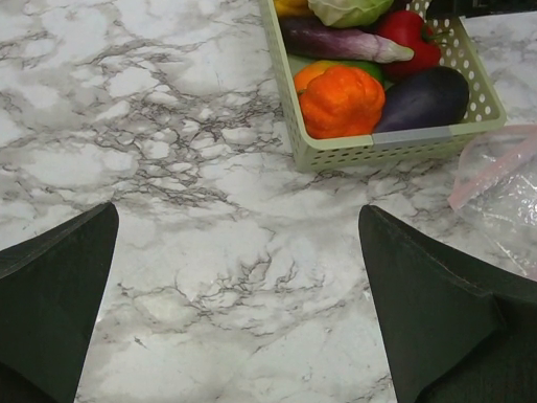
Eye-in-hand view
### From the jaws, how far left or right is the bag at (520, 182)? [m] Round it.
0.31 m right.

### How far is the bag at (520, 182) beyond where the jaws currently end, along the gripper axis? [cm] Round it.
20 cm.

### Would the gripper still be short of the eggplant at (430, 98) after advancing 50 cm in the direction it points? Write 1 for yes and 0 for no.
0

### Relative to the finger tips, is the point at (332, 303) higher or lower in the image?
Lower.

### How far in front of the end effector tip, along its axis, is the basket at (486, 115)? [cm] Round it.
22 cm.

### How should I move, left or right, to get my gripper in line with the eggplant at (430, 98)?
Right.

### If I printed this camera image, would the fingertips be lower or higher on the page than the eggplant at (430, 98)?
Lower.

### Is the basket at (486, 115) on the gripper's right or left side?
Right.

